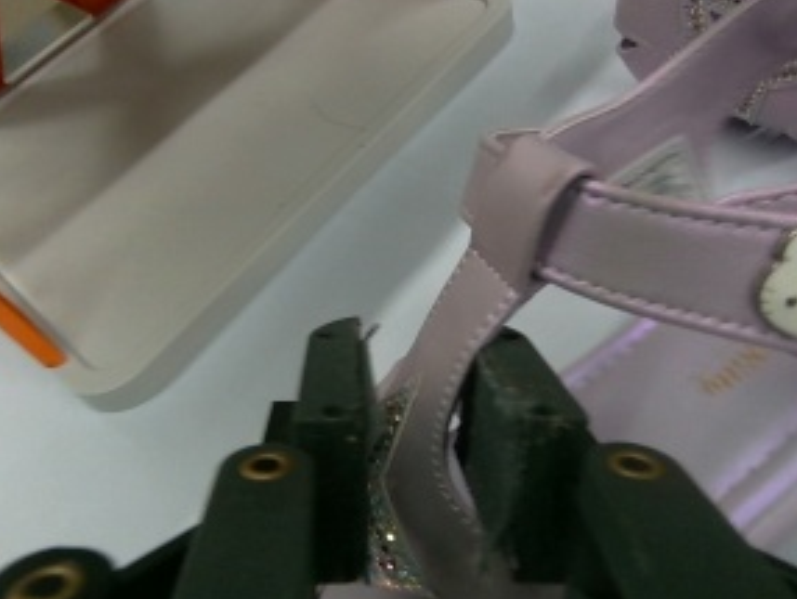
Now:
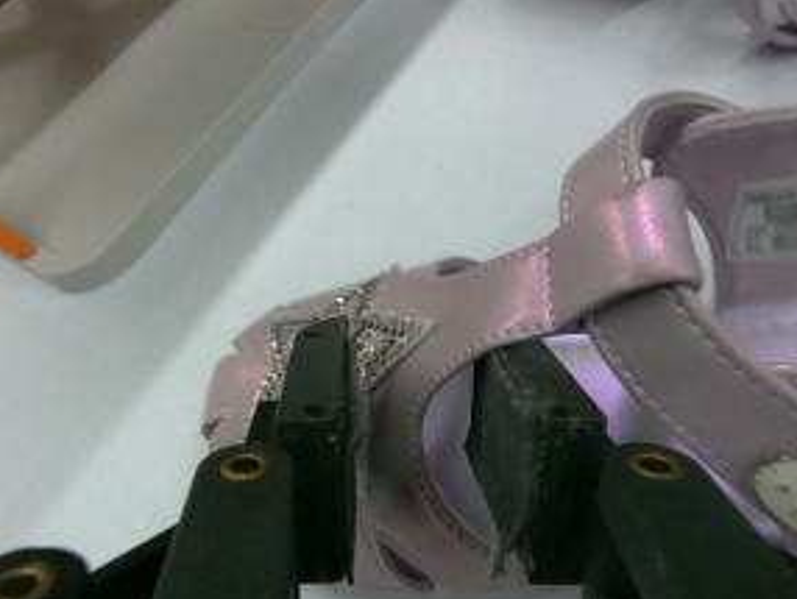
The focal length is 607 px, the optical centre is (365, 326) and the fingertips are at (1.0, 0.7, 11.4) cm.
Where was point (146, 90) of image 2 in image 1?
[206, 173]
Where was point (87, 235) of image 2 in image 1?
[123, 349]
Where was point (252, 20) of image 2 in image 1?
[328, 107]
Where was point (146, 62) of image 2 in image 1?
[211, 137]
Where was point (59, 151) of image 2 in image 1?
[107, 233]
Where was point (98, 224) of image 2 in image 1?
[135, 336]
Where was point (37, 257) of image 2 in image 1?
[66, 367]
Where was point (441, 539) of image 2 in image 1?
out of view
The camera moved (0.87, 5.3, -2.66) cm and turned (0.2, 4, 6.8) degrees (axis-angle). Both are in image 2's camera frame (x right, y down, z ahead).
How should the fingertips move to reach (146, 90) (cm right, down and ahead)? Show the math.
In image 1: (206, 173)
Lens distortion: small
Corrected for the turn = (206, 173) rotated by (-0.2, -4, -6.8) degrees = (143, 195)
Shift in y = 195 - 90 = 105 px
Pixels from centre = 195 - 326 = -131 px
Depth = (focal length * move down - pixels from centre * move ahead) / shift = (607 * 5.3 - (-131) * (-2.66)) / 105 = (3217.1 - 348.46) / 105 = 2868.64 / 105 = 27.3 cm
Right of the camera = (x - centre x) * depth / focal length = (146 - 365) * 27.3 / 607 = -9.8 cm
Down from the camera = (y - centre y) * depth / focal length = (90 - 326) * 27.3 / 607 = -10.6 cm
From the fingertips = (right, down, depth) - fingertips = (-9.8, -10.6, 27.3) - (1.0, 0.7, 11.4) = (-10.8, -11.3, 15.9) cm
Between the fingers? no
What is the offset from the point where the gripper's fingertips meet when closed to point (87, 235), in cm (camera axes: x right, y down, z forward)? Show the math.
In image 1: (123, 349)
Lens distortion: small
Corrected for the turn = (123, 349) rotated by (-0.2, -4, -6.8) degrees = (77, 384)
Shift in y = 384 - 235 = 149 px
Pixels from centre = 384 - 326 = 58 px
Depth = (focal length * move down - pixels from centre * move ahead) / shift = (607 * 5.3 - 58 * (-2.66)) / 149 = (3217.1 - (-154.28)) / 149 = 3371.38 / 149 = 22.6 cm
Right of the camera = (x - centre x) * depth / focal length = (87 - 365) * 22.6 / 607 = -10.4 cm
Down from the camera = (y - centre y) * depth / focal length = (235 - 326) * 22.6 / 607 = -3.4 cm
From the fingertips = (right, down, depth) - fingertips = (-10.4, -3.4, 22.6) - (1.0, 0.7, 11.4) = (-11.4, -4.1, 11.2) cm
Between the fingers? no
